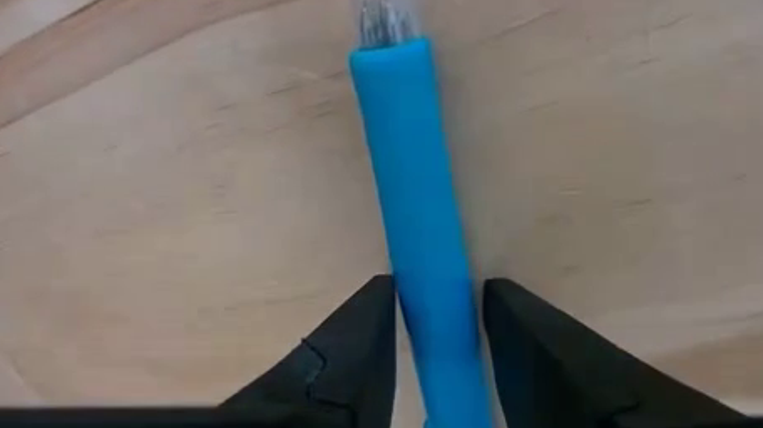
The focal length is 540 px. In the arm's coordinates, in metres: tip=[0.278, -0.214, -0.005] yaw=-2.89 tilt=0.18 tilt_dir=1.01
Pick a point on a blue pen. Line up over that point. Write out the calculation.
Blue pen: pixel (420, 254)
Spot straight below the gripper: (452, 304)
Error right in the picture ≈ -0.005 m
Error up in the picture ≈ 0.019 m
Picture right, in the arm's axes = (cos(yaw), sin(yaw)) = (cos(-2.89), sin(-2.89)) = (-0.969, -0.249)
Picture up, in the arm's axes = (-sin(yaw), cos(yaw)) = (0.249, -0.969)
Move = error right * picture right + error up * picture up = -0.005 * (-0.969, -0.249) + 0.019 * (0.249, -0.969) = (0.010, -0.017) m
Target = tip + move = (0.278, -0.214) + (0.010, -0.017) = (0.288, -0.231) m
Distance to move = sqrt(0.010^2 + (-0.017)^2) = 0.01972 m
Lined up before the move (within 0.02 m)? 0.01972 < 0.02, so yes
